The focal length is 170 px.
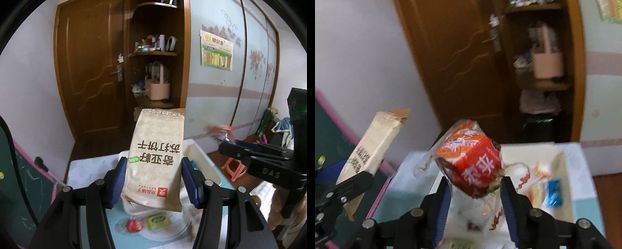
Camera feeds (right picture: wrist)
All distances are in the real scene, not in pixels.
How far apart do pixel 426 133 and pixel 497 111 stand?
716mm

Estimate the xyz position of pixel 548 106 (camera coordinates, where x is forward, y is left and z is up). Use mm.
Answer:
(1014, -532, 130)

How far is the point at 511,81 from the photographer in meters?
1.355

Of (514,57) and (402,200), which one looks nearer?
(402,200)

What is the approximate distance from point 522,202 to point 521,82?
0.892m

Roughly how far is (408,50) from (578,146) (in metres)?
1.508

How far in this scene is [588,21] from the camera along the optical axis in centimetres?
46.3

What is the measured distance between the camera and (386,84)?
1.138 m

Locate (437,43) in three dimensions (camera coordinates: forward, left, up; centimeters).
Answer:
(132.5, 27.3, 71.1)

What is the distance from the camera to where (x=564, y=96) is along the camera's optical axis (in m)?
0.846

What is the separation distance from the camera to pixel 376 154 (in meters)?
0.129

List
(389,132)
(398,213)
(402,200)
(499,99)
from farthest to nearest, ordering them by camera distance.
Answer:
(499,99), (402,200), (398,213), (389,132)

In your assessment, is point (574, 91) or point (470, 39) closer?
point (574, 91)

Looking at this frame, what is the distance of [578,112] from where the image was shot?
2.299 ft

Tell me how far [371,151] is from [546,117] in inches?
43.35

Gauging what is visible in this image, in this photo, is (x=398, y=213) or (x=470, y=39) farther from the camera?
(x=470, y=39)

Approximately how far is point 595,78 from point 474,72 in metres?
0.999

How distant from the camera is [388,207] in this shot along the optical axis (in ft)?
1.453

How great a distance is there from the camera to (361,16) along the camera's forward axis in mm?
832

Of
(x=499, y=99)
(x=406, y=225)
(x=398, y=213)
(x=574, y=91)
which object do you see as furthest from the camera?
(x=499, y=99)

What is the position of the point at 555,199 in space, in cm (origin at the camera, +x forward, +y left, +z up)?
(31.2, -19.7, -16.7)

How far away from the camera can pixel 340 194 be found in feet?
0.303
